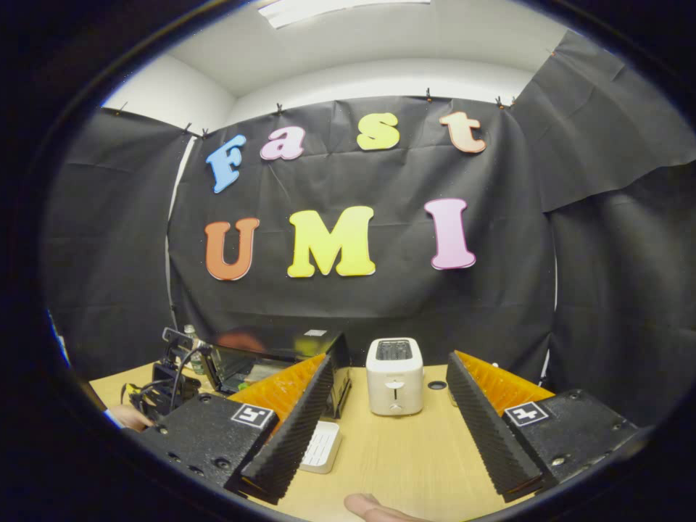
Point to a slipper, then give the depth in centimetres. I don't see any slipper in this image.
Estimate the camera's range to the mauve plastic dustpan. I can't see the mauve plastic dustpan here.
